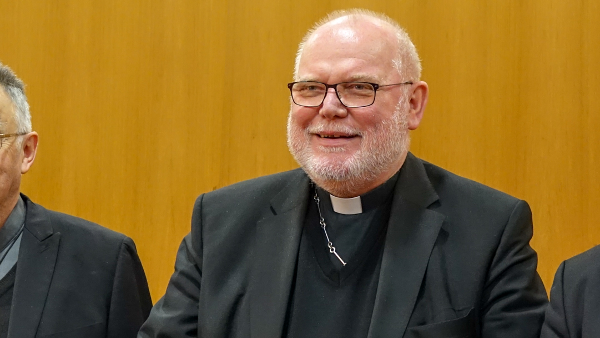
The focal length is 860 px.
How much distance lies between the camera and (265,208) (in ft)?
8.39

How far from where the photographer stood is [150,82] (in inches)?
156

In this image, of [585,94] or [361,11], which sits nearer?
[361,11]

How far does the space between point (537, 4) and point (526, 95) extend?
0.41m

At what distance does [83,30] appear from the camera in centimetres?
401

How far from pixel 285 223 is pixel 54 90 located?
193 centimetres

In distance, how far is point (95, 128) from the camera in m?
4.00

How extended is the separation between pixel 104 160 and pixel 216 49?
72cm

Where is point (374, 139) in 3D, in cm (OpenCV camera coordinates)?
(21, -8, 242)

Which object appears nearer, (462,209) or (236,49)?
(462,209)

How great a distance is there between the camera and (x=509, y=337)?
219cm

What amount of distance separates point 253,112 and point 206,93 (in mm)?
230

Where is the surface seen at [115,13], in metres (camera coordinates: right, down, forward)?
(-0.84, -0.70, 3.99)

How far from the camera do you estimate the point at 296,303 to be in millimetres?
2379

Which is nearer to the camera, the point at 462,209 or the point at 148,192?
the point at 462,209

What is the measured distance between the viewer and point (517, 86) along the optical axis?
12.4 ft

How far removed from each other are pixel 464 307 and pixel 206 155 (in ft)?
6.44

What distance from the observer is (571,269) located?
212 centimetres

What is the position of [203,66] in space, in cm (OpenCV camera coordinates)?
(-43, -46, 395)

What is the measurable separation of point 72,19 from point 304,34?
106cm

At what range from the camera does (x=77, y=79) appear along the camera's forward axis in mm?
4005
